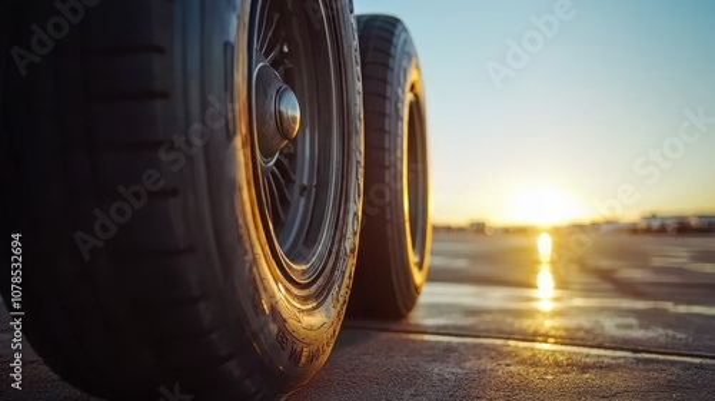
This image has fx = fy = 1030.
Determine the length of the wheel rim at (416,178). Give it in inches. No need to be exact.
20 in
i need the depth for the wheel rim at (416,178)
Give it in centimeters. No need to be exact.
292 cm
